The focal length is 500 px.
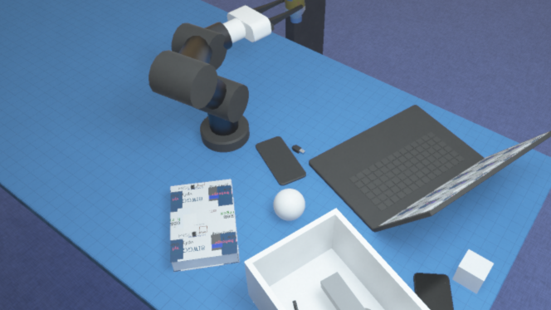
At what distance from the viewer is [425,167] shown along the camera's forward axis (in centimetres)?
114.5

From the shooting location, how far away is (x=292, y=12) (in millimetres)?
1291

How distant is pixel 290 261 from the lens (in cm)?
94.6

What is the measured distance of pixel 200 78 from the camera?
3.145 feet

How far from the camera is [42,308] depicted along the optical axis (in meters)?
1.897

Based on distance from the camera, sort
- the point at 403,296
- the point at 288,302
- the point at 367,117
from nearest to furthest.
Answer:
the point at 403,296
the point at 288,302
the point at 367,117

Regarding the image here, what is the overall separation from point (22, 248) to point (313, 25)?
1642 mm

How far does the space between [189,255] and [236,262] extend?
9.2 centimetres

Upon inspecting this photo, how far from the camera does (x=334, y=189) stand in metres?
1.110

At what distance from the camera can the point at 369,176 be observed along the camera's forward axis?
1129 millimetres

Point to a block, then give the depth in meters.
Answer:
(472, 271), 0.918 meters

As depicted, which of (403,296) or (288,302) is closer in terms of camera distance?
(403,296)

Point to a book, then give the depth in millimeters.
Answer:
(202, 225), 1024 millimeters

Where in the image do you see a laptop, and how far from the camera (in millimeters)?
(408,169), 1142 millimeters

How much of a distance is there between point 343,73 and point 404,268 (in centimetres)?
62.1

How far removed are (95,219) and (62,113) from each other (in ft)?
1.210

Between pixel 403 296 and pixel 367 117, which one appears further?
pixel 367 117

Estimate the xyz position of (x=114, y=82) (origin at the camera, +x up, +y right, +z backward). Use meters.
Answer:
(0.195, -0.435, -1.394)

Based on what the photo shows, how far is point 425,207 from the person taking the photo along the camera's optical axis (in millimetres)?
911

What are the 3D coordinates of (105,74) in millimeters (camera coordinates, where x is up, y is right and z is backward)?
(222, -465, -1419)
